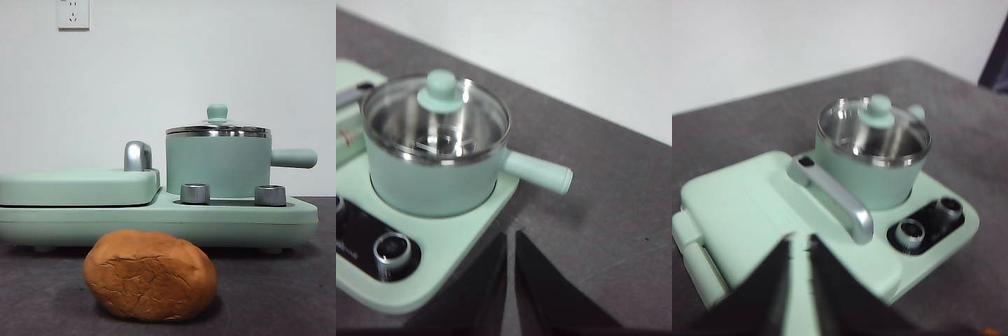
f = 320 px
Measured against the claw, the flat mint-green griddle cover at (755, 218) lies left.
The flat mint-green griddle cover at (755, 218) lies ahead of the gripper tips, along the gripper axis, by 22.6 cm.
